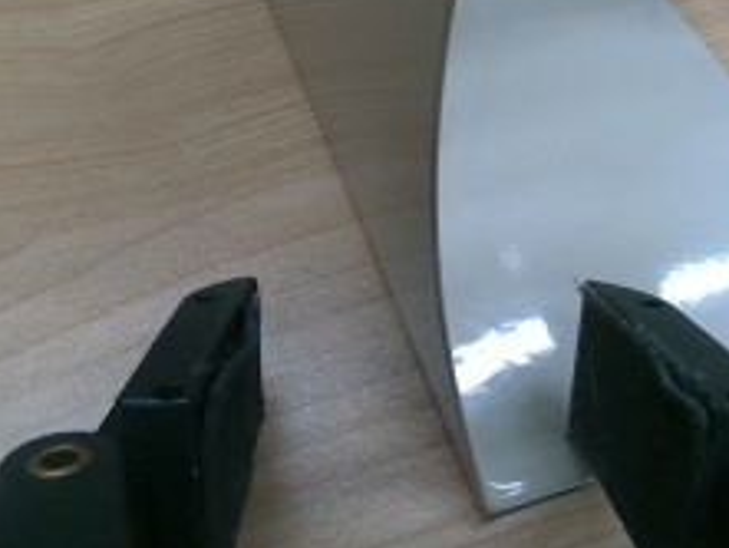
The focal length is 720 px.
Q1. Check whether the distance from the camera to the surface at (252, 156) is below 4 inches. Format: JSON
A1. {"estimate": false}

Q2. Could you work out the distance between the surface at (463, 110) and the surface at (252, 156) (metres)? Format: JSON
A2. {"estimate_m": 0.043}

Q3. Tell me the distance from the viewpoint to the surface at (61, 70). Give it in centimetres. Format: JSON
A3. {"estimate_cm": 14.6}

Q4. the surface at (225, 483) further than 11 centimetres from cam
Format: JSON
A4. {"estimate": false}

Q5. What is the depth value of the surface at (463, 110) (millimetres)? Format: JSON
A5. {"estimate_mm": 145}

